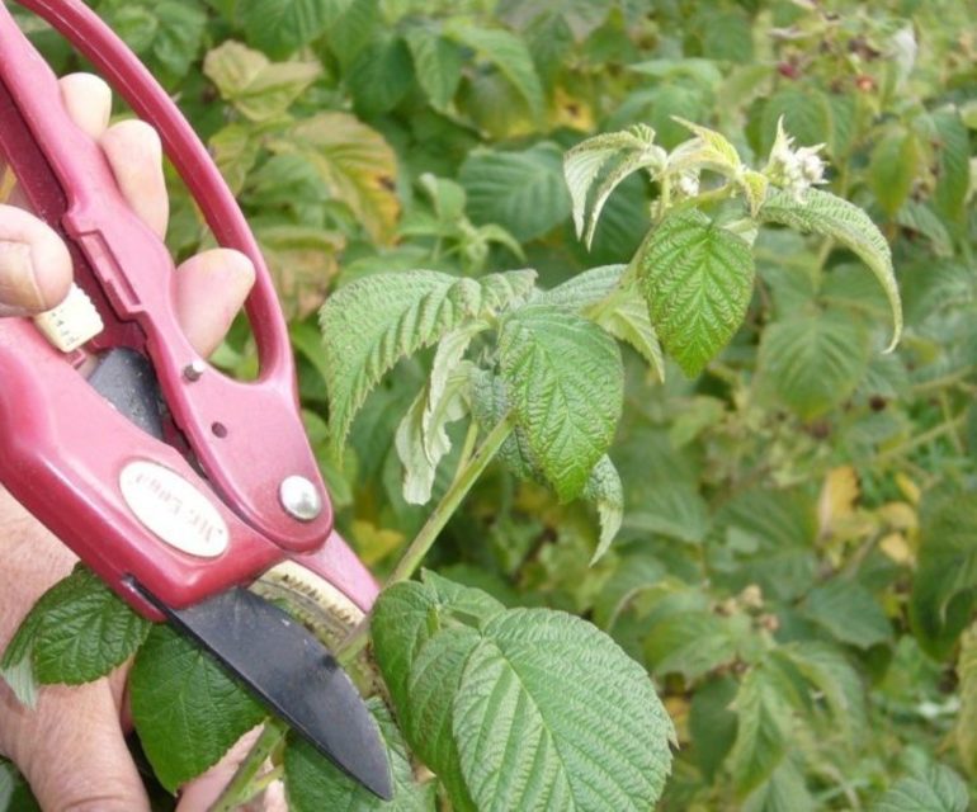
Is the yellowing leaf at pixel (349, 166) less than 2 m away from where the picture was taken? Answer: Yes.
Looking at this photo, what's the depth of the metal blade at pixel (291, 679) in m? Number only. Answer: 0.521
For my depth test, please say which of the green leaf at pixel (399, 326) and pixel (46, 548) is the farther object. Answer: pixel (46, 548)
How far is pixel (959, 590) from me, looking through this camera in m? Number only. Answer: 0.839
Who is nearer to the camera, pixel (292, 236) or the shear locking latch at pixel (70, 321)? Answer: shear locking latch at pixel (70, 321)
